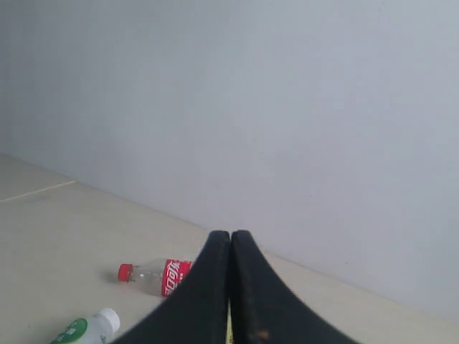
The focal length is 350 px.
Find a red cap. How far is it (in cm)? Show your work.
Position in the image: (125, 270)
Opposite edges: (122, 281), (126, 264)
Span in the image = sqrt((126 - 122)**2 + (281 - 264)**2) = 17 px
Real span ~ 3.1 cm
Distance from the camera = focal length * real span / span in the image = 350 * 3.1 / 17 = 63.8 cm
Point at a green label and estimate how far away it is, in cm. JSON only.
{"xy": [75, 330], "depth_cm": 47.1}
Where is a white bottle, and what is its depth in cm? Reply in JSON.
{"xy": [95, 330], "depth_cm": 48.3}
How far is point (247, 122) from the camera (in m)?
0.791
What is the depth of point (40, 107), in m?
1.153
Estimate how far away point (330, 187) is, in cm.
72.7
